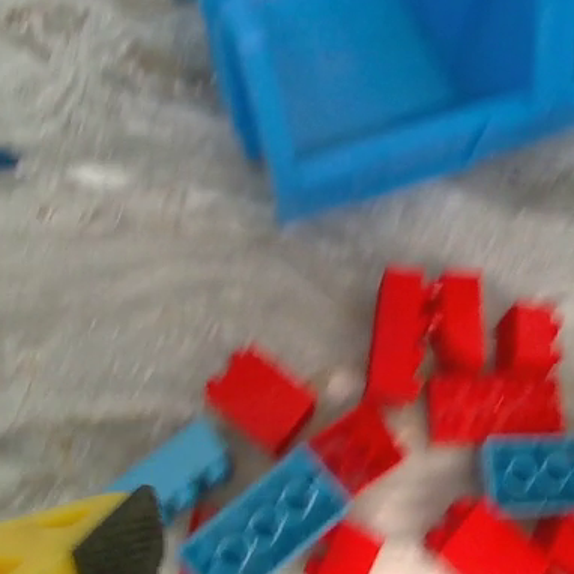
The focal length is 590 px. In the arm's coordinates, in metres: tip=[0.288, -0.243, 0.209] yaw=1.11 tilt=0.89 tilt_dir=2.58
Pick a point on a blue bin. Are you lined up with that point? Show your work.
Blue bin: pixel (382, 66)
Where the gripper would land if lowered straight down: (333, 556)
Error right in the image ≈ 0.022 m
Error up in the image ≈ 0.284 m
Image right, in the arm's axes = (cos(yaw), sin(yaw)) = (cos(1.11), sin(1.11)) = (0.445, 0.896)
Image up, in the arm's axes = (-sin(yaw), cos(yaw)) = (-0.896, 0.445)
Move = error right * image right + error up * image up = 0.022 * (0.445, 0.896) + 0.284 * (-0.896, 0.445) = (-0.245, 0.146) m
Target = tip + move = (0.288, -0.243) + (-0.245, 0.146) = (0.043, -0.097) m
Length of the move = sqrt((-0.245)^2 + 0.146^2) = 0.285 m
Lined up (within 0.02 m)? 0.285 >= 0.02, so no
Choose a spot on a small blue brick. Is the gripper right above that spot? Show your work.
Small blue brick: pixel (295, 505)
Where the gripper would land if lowered straight down: (333, 556)
Error right in the image ≈ -0.016 m
Error up in the image ≈ 0.019 m
Image right, in the arm's axes = (cos(yaw), sin(yaw)) = (cos(1.11), sin(1.11)) = (0.445, 0.896)
Image up, in the arm's axes = (-sin(yaw), cos(yaw)) = (-0.896, 0.445)
Move = error right * image right + error up * image up = -0.016 * (0.445, 0.896) + 0.019 * (-0.896, 0.445) = (-0.024, -0.006) m
Target = tip + move = (0.288, -0.243) + (-0.024, -0.006) = (0.264, -0.249) m
Length of the move = sqrt((-0.024)^2 + (-0.006)^2) = 0.025 m
Lined up (within 0.02 m)? 0.025 >= 0.02, so no
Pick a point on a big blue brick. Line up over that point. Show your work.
Big blue brick: pixel (191, 462)
Where the gripper would land if lowered straight down: (333, 556)
Error right in the image ≈ -0.060 m
Error up in the image ≈ 0.036 m
Image right, in the arm's axes = (cos(yaw), sin(yaw)) = (cos(1.11), sin(1.11)) = (0.445, 0.896)
Image up, in the arm's axes = (-sin(yaw), cos(yaw)) = (-0.896, 0.445)
Move = error right * image right + error up * image up = -0.060 * (0.445, 0.896) + 0.036 * (-0.896, 0.445) = (-0.059, -0.038) m
Target = tip + move = (0.288, -0.243) + (-0.059, -0.038) = (0.229, -0.281) m
Length of the move = sqrt((-0.059)^2 + (-0.038)^2) = 0.070 m
Lined up to begin with (within 0.02 m)? 0.070 >= 0.02, so no
